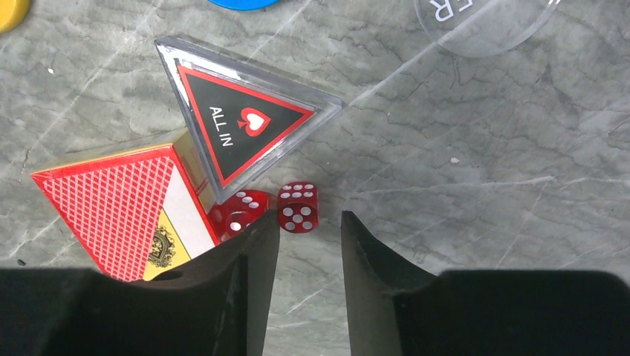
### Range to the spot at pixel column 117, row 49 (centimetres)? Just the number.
12.5

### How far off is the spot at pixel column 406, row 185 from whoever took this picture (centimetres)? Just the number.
15.1

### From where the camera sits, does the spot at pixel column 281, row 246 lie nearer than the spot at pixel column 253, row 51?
Nope

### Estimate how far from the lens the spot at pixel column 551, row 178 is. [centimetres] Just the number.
14.7

